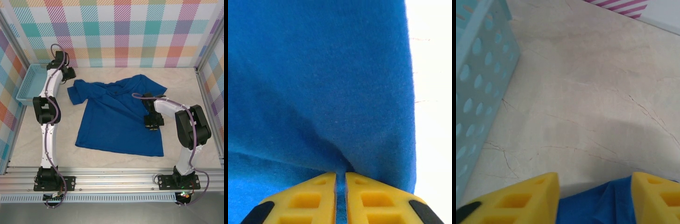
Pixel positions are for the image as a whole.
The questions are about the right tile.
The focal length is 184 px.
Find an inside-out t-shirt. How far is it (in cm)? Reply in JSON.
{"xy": [597, 205], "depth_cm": 14.4}
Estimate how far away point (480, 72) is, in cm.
10.2
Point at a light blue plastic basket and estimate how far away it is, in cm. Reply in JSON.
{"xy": [471, 93], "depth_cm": 10.0}
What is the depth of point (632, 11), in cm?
18.2
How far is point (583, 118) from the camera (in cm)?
16.6
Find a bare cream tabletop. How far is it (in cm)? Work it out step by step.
Location: (611, 93)
Edges: (603, 182), (609, 11)
Apparent size = √((609 - 603)² + (182 - 11)²) = 171 px
Real size ≈ 16.4 cm
Depth = focal length × real size / apparent size = 184 × 16.4 / 171 = 17.6 cm
